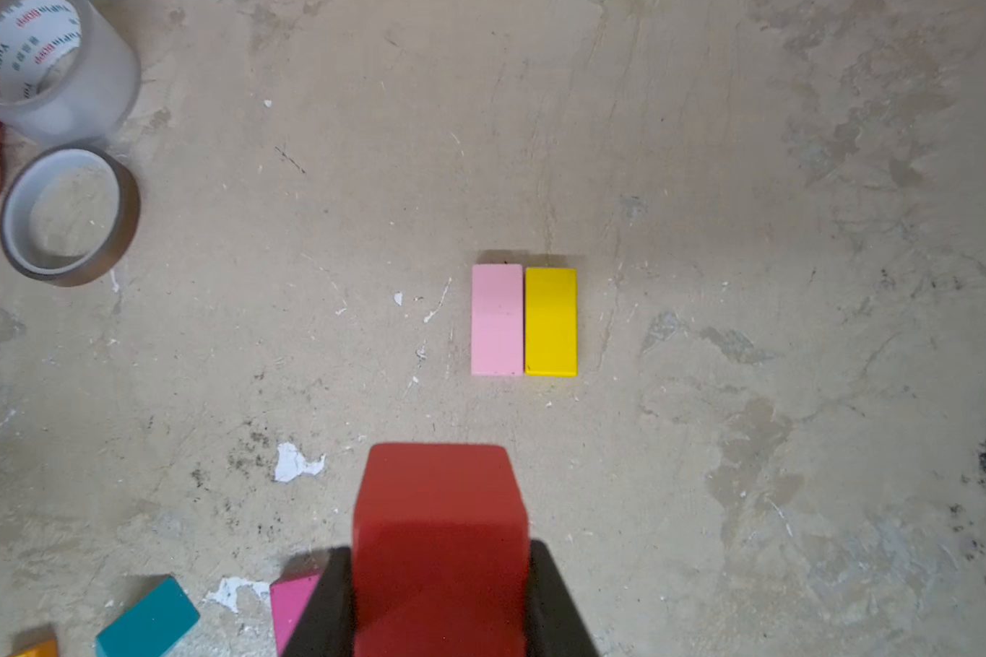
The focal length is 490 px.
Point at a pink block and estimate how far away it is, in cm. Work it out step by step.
Position in the image: (498, 281)
Endpoints: (497, 264), (497, 375)
Size in the image = 375 - 264 = 111 px
True size ~ 6.0 cm
Distance = focal length * true size / size in the image = 490 * 6.0 / 111 = 26.5 cm
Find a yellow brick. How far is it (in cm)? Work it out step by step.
Position in the image: (552, 284)
Endpoints: (550, 268), (551, 375)
Size in the image = sqrt((551 - 550)**2 + (375 - 268)**2) = 107 px
True size ~ 5.7 cm
Distance = focal length * true size / size in the image = 490 * 5.7 / 107 = 26.1 cm
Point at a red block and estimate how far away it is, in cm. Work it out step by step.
Position in the image: (440, 525)
Endpoints: (354, 589), (524, 589)
Size in the image = 524 - 354 = 170 px
True size ~ 2.8 cm
Distance = focal length * true size / size in the image = 490 * 2.8 / 170 = 8.1 cm
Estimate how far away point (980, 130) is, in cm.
28.7
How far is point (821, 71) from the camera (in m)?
0.306
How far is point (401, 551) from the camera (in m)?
0.081
